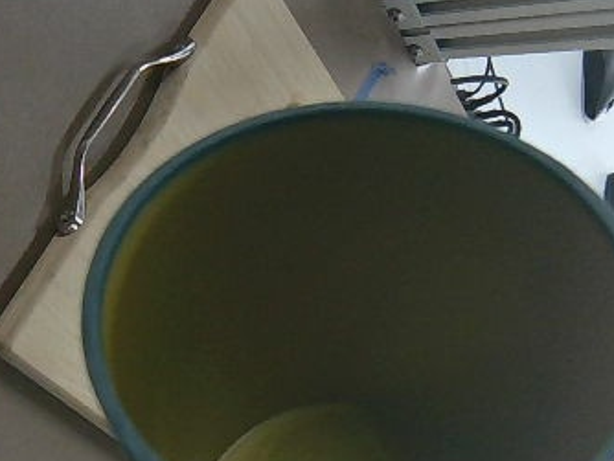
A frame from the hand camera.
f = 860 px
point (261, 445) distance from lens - 18 cm
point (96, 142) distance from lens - 39 cm
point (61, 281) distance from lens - 37 cm
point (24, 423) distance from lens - 38 cm
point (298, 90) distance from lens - 49 cm
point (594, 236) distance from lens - 12 cm
